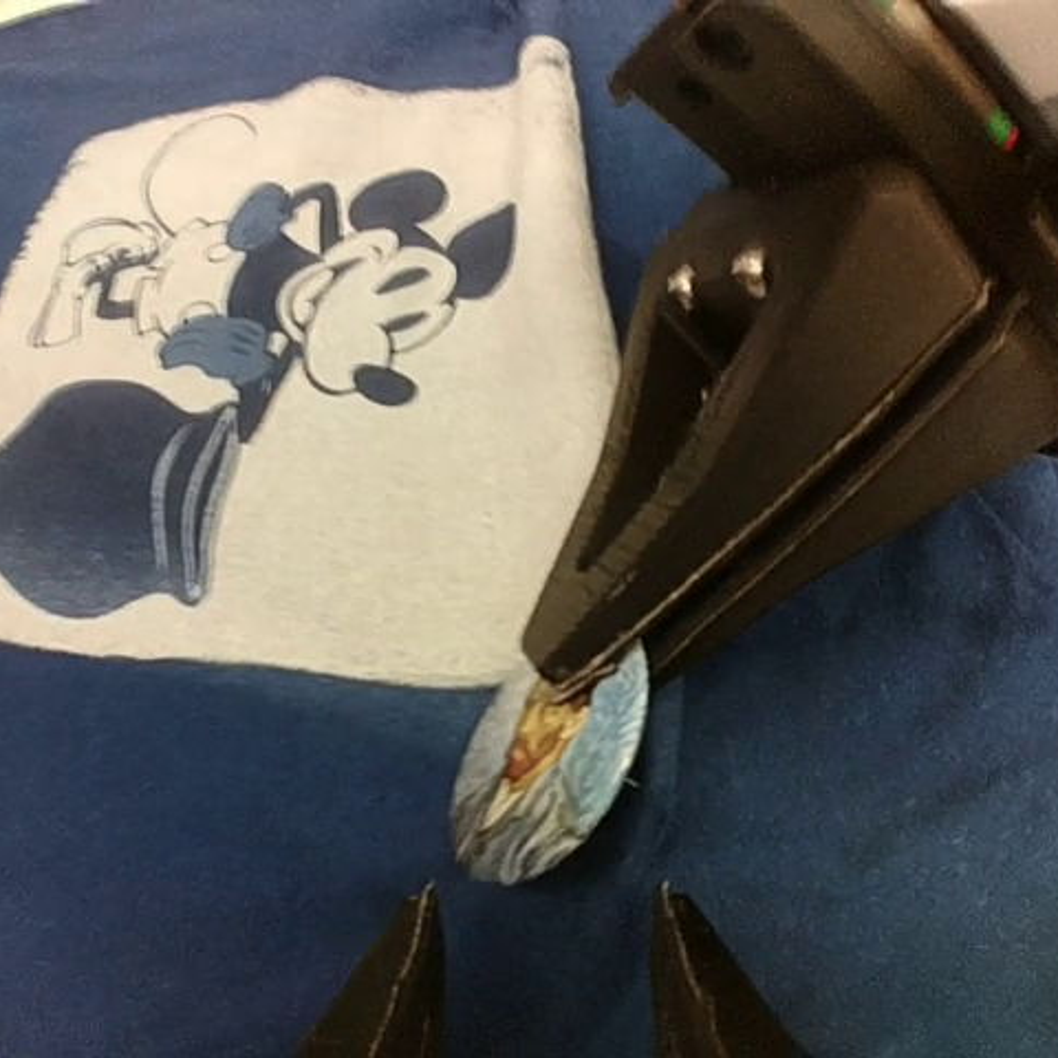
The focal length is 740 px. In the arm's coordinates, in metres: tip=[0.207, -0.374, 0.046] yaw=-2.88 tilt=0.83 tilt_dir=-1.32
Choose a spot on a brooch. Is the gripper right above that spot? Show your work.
Brooch: at (549, 763)
Spot straight below the gripper: (545, 912)
Offset right in the image: about 0.001 m
Offset up in the image: about 0.024 m
Image right, in the arm's axes = (cos(yaw), sin(yaw)) = (cos(-2.88), sin(-2.88)) = (-0.966, -0.259)
Image up, in the arm's axes = (-sin(yaw), cos(yaw)) = (0.259, -0.966)
Move = offset right * image right + offset up * image up = 0.001 * (-0.966, -0.259) + 0.024 * (0.259, -0.966) = (0.005, -0.023) m
Target = tip + move = (0.207, -0.374) + (0.005, -0.023) = (0.212, -0.397) m
Length of the move = sqrt(0.005^2 + (-0.023)^2) = 0.024 m
Lined up (within 0.02 m)? 0.024 >= 0.02, so no
